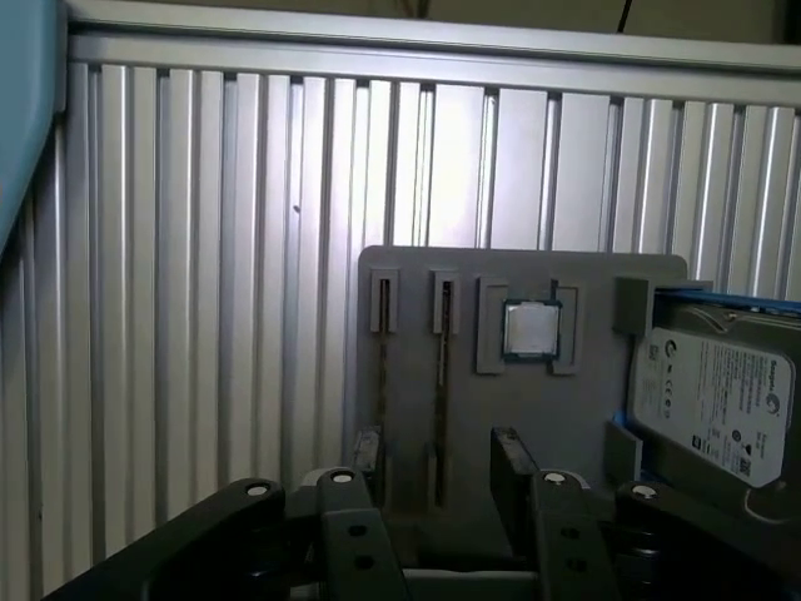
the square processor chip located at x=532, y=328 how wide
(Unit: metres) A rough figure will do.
0.03 m
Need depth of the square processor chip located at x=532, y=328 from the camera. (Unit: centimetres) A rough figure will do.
30 cm
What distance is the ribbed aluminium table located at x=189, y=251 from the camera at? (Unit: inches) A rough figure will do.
12 in
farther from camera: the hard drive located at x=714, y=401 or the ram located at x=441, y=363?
The ram
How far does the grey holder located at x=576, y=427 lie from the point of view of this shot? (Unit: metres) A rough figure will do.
0.31 m
